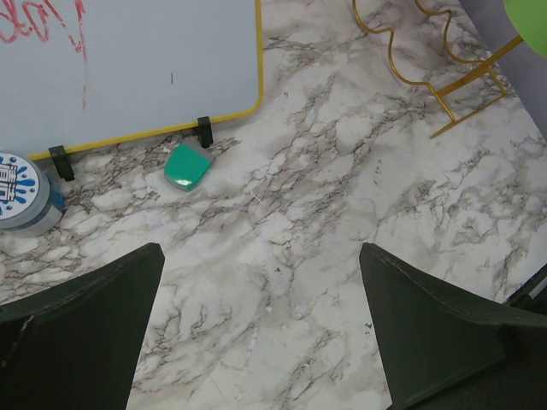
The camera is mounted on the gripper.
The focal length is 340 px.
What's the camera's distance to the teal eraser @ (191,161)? 15.0 inches
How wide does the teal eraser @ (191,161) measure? 1.7 inches
